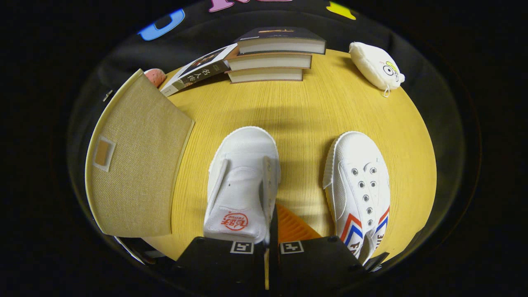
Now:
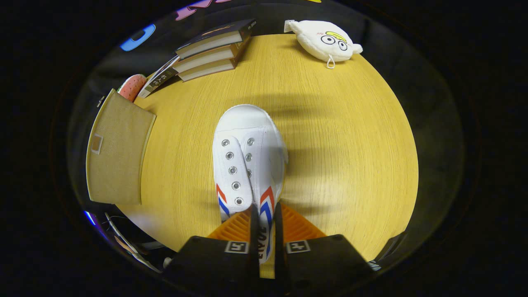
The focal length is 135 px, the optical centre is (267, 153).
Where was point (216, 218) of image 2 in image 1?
hidden
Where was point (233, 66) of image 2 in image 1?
[301, 77]
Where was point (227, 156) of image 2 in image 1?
[370, 187]
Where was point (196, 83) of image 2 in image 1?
[254, 88]
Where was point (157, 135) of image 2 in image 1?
[201, 147]
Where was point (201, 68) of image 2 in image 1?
[264, 71]
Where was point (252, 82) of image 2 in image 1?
[331, 101]
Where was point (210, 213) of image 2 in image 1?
hidden
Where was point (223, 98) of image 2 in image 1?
[306, 113]
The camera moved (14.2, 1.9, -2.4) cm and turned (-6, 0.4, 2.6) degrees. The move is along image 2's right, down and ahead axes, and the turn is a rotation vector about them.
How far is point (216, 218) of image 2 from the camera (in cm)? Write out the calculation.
Same point in image 1: hidden, so can't triangulate
Depth ≈ 17.0 cm
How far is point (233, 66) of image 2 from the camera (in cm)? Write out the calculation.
Same point in image 1: (301, 77)
Lens distortion: too large to triangulate
Depth ≈ 24.4 cm
